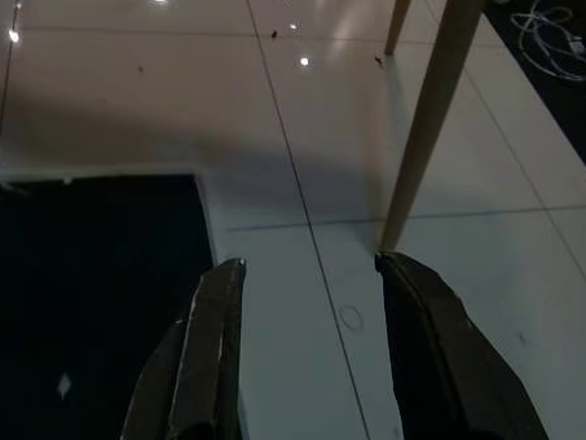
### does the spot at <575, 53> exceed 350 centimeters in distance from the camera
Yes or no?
No

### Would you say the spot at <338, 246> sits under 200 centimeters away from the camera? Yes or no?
Yes

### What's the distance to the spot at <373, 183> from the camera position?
109.0 centimeters

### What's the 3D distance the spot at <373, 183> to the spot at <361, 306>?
28.1 centimeters

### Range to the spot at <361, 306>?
92.9 centimeters

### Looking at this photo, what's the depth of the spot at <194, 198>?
95.9 centimeters

